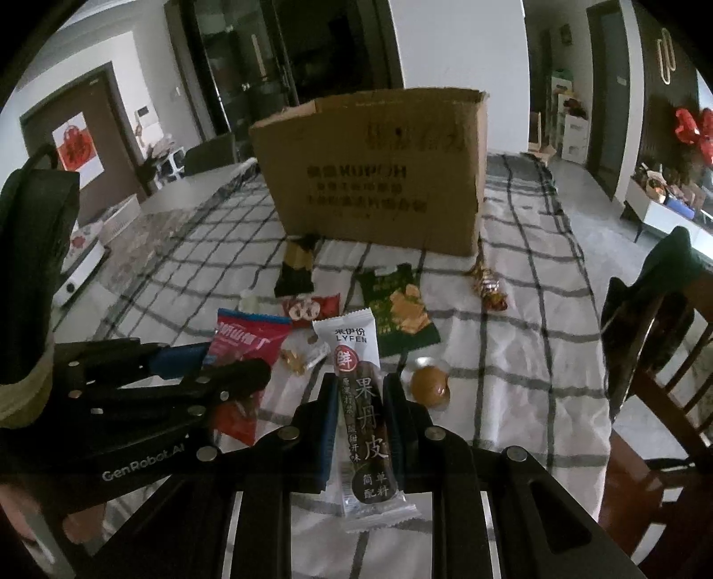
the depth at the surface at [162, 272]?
Around 14.0 in
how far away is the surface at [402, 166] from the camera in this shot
Around 8.1 in
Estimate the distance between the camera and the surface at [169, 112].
Around 54.7 in
